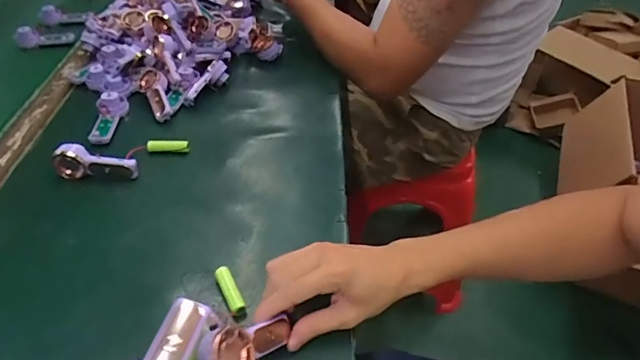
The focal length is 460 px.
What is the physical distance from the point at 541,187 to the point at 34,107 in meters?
1.651

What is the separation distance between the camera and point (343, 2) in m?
1.490

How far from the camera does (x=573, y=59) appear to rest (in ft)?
5.564

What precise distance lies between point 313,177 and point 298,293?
0.210m

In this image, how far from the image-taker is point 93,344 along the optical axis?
534mm

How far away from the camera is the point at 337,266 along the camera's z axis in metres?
0.381

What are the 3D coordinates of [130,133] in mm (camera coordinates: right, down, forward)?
(-254, -62, 611)

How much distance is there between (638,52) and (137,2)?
1730 millimetres

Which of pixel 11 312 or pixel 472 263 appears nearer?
pixel 472 263

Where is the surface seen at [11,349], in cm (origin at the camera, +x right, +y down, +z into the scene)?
(-34.2, 18.8, 50.7)

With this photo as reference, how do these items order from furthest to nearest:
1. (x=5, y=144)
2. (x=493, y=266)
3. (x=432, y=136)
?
(x=432, y=136)
(x=5, y=144)
(x=493, y=266)

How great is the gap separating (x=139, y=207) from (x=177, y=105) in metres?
0.157

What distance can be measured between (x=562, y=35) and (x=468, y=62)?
1.170 metres

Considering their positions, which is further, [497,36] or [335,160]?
[497,36]

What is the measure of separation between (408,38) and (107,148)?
17.09 inches

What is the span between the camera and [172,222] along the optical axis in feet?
1.828

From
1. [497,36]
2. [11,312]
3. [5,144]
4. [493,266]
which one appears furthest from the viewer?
[497,36]

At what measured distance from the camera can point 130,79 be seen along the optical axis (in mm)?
665

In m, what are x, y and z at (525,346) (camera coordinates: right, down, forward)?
(0.477, 0.385, 1.057)

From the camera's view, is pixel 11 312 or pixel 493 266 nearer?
pixel 493 266

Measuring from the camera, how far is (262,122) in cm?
66.0

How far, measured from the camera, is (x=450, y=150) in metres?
0.893

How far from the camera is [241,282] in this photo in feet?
1.503
